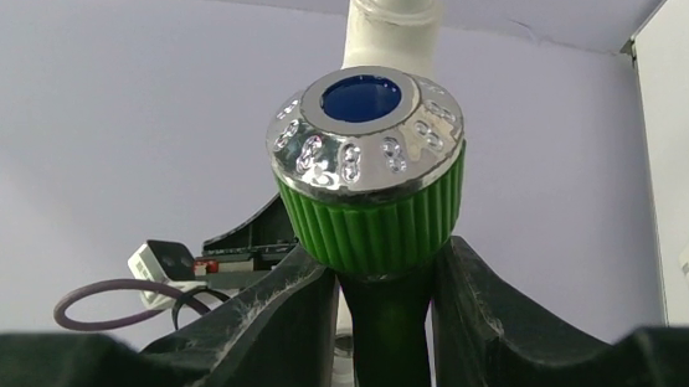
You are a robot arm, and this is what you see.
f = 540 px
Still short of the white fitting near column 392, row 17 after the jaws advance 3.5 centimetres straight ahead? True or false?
true

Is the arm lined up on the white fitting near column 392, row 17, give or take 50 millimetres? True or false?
true

